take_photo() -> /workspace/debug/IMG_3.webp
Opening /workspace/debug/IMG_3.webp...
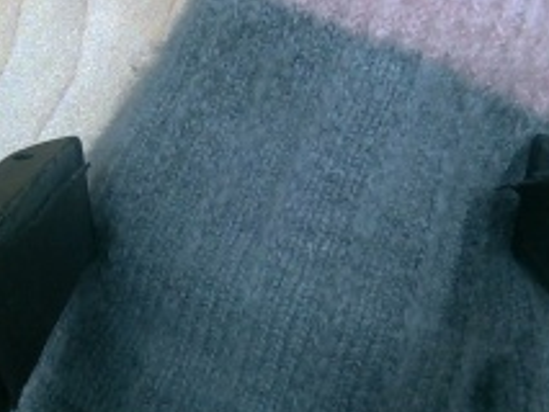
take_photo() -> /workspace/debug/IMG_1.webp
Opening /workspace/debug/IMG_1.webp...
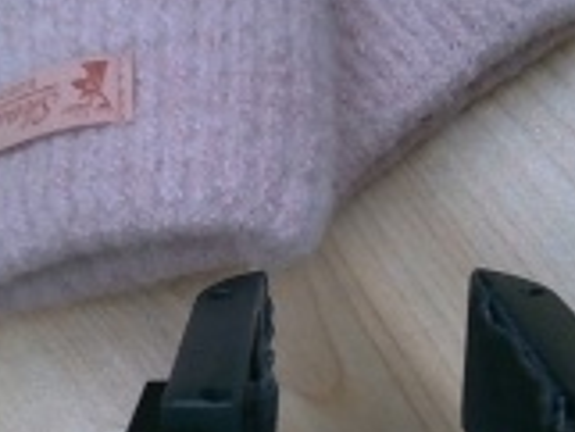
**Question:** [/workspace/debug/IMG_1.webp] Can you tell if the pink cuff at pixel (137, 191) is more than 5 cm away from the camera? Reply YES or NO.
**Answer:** YES

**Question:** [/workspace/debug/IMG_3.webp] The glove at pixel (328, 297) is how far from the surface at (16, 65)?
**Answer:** Looks like 8.2 cm.

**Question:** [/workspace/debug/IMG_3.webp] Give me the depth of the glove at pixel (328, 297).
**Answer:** Around 8.4 cm.

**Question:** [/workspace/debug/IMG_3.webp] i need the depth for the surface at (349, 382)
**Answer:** About 8.4 cm.

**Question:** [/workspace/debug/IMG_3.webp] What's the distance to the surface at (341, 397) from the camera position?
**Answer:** Roughly 8.5 cm from the viewpoint.

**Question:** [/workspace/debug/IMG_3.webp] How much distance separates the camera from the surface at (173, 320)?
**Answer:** It's roughly 8.7 cm from the lens.

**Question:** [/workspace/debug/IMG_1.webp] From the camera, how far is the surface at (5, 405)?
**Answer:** 13.4 cm.

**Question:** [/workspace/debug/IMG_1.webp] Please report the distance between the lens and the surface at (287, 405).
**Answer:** I'd estimate 13.1 cm.

